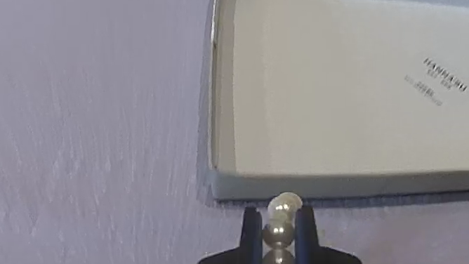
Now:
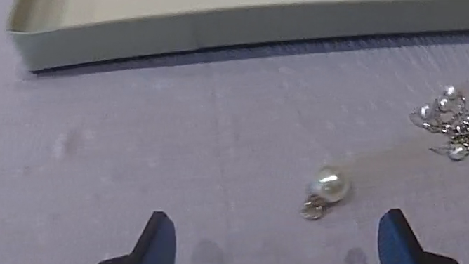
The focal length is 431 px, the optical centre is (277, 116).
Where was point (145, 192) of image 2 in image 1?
out of view
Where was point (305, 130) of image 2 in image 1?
out of view
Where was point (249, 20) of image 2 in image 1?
[424, 179]
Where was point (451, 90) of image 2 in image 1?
out of view
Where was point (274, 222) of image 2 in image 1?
out of view
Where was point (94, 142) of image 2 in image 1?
out of view
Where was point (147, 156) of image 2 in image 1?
out of view
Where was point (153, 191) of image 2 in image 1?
out of view
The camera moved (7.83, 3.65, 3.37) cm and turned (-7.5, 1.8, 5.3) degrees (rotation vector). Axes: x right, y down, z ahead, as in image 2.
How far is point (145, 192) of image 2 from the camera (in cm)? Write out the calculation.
In image 1: out of view, so can't triangulate
Estimated depth ≈ 14.9 cm
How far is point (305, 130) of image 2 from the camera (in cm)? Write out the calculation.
In image 1: out of view, so can't triangulate
Estimated depth ≈ 16.8 cm
